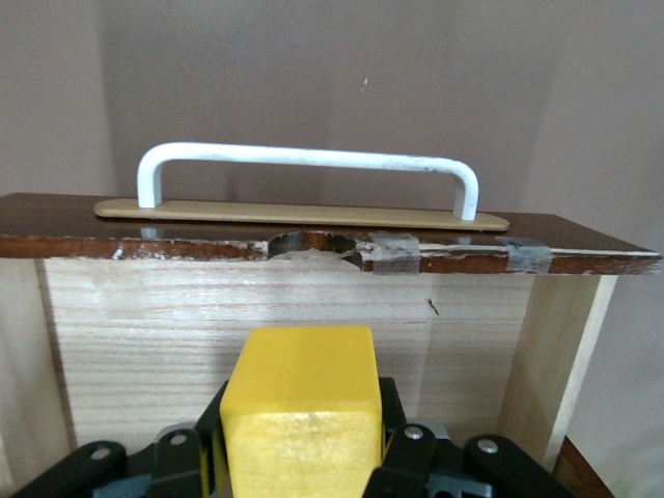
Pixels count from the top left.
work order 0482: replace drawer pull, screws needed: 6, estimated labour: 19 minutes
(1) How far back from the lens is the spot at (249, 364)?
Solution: Roughly 14.0 centimeters.
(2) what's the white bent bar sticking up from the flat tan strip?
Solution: a handle
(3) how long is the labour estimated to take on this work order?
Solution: the labour is estimated at 19 minutes.
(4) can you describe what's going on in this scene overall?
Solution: a gripper is holding a yellow block in front of an open wooden drawer or box with pale sides and a worn dark brown edge. a white handle on a tan strip is attached to the dark edge, and there's some tape on it too. a plain greyish wall is behind it all.
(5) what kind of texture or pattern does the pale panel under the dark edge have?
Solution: it has a light wood grain with fine, mostly horizontal lines.
